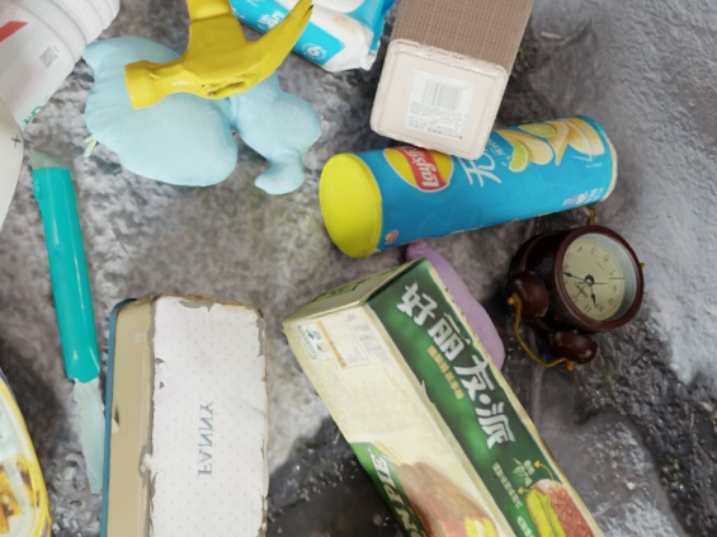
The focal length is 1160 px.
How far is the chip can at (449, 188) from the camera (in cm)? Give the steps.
Edge pixels: (320, 208), (618, 159)
True span across the view ≈ 21.4 cm
Apparent span = √((618 - 320)² + (208 - 159)²) = 302 px
Distance from the camera = focal length × true span / apparent span = 1160 × 21.4 / 302 = 82.2 cm
